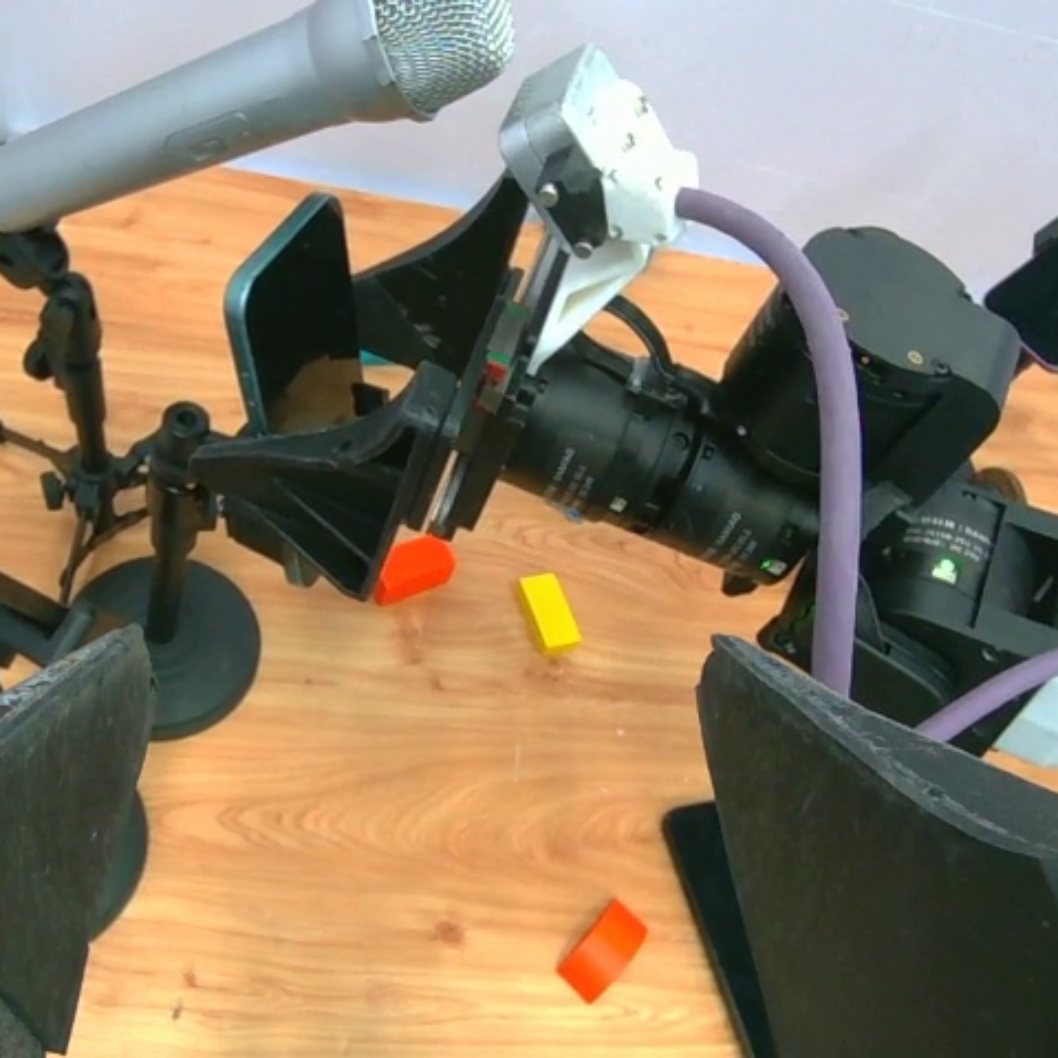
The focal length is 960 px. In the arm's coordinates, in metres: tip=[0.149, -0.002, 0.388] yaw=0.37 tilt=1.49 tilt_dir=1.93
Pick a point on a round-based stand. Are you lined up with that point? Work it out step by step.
Round-based stand: pixel (206, 662)
Spot straight below the gripper: (274, 1012)
Offset right in the picture ≈ -0.056 m
Offset up in the picture ≈ 0.173 m
Picture right, in the arm's axes = (cos(yaw), sin(yaw)) = (cos(0.37), sin(0.37)) = (0.932, 0.362)
Picture up, in the arm's axes = (-sin(yaw), cos(yaw)) = (-0.362, 0.932)
Move = offset right × picture right + offset up × picture up = -0.056 × (0.932, 0.362) + 0.173 × (-0.362, 0.932) = (-0.115, 0.141) m
New position = tip + move = (0.149, -0.002) + (-0.115, 0.141) = (0.034, 0.139) m
Length of the move = √((-0.115)² + 0.141²) = 0.182 m
Lined up (within 0.02 m)? 0.182 ≥ 0.02, so no
